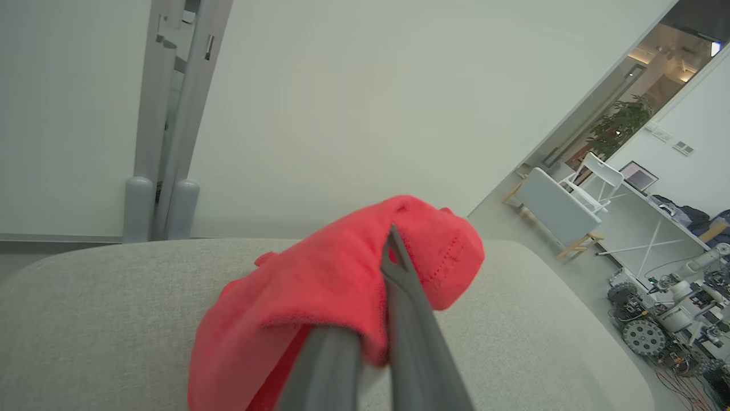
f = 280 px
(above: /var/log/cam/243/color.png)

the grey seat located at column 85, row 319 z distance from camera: 20.9 cm
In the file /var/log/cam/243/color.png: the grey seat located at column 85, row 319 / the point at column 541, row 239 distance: 271.3 cm
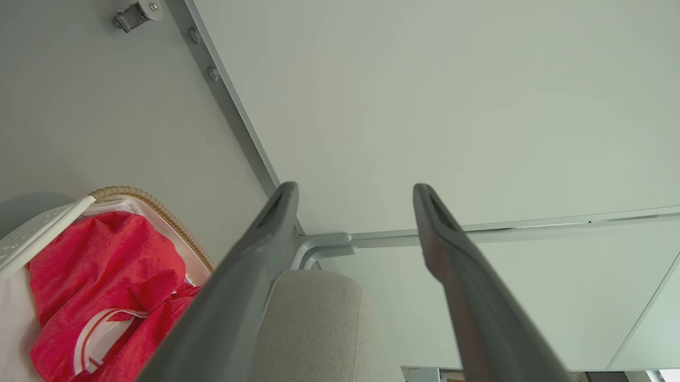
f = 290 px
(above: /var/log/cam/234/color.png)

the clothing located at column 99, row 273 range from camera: 33.6 cm
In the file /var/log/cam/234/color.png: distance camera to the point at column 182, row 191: 63.6 cm
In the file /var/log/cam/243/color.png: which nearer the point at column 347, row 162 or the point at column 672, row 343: The point at column 347, row 162
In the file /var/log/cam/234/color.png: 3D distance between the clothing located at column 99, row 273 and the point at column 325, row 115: 55.2 cm
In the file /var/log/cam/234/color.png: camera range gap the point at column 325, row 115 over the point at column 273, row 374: 17.7 cm
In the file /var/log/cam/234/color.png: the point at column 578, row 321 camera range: 103.8 cm
